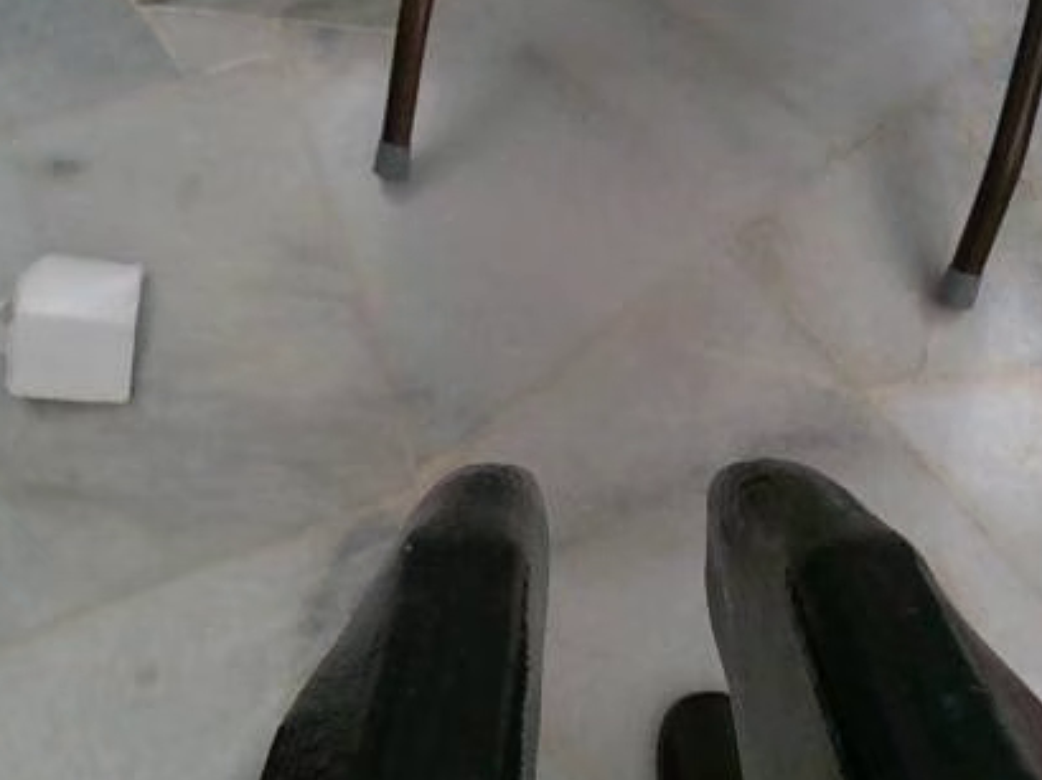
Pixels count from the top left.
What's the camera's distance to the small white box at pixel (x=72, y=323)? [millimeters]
approximately 734 millimeters

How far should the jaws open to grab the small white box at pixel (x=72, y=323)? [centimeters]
approximately 9.7 centimeters

